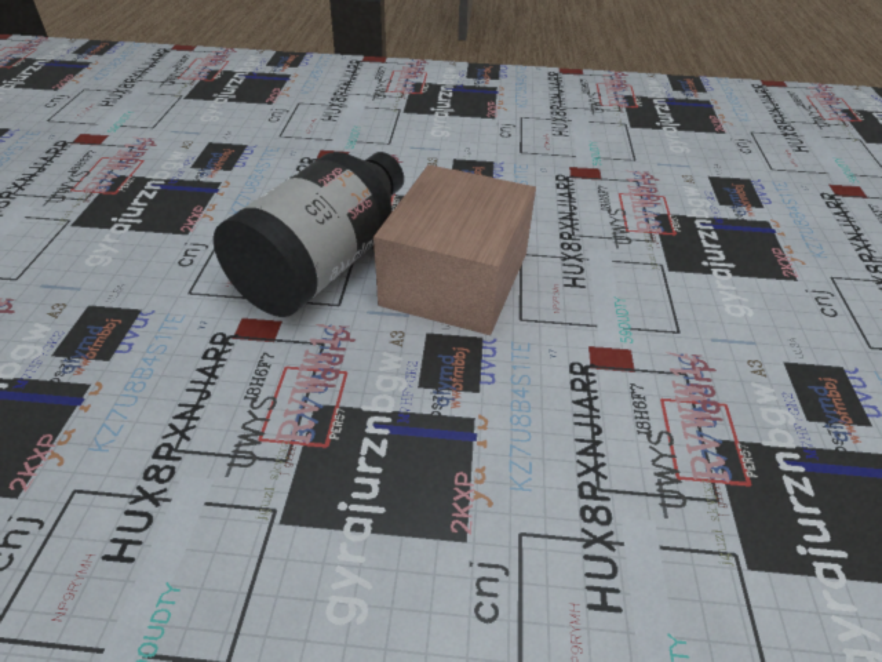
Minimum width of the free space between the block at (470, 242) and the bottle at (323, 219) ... 1 cm
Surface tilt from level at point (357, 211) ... 60°
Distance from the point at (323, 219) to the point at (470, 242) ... 8 cm
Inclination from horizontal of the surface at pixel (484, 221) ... 0°
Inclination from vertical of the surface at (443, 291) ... 0°
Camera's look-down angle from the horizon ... 44°
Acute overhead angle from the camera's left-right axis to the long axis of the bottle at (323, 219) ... 59°
